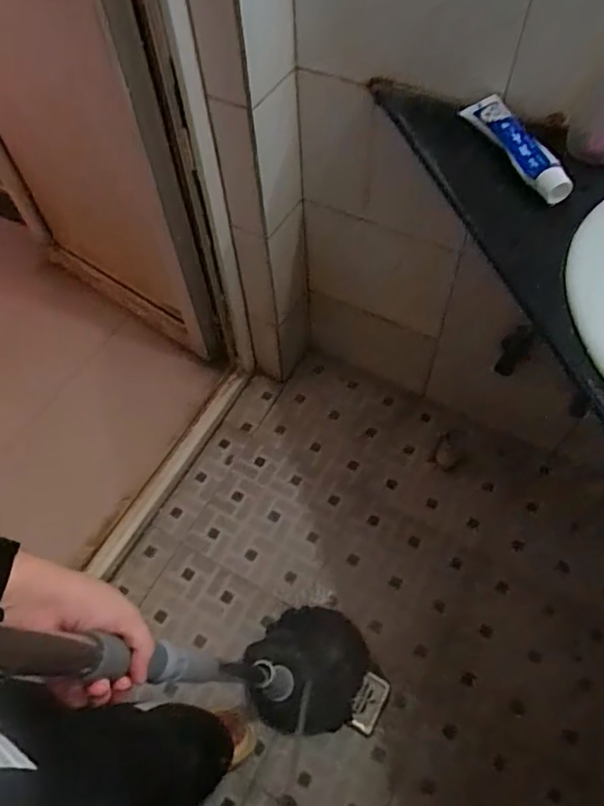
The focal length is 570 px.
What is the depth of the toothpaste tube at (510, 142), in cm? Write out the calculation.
Edges: (475, 103), (568, 197)
Real size ≈ 16.4 cm
Size in pixels = √((568 − 475)² + (197 − 103)²) = 132 px
Distance = focal length × real size / size in pixels = 570 × 16.4 / 132 = 70.8 cm
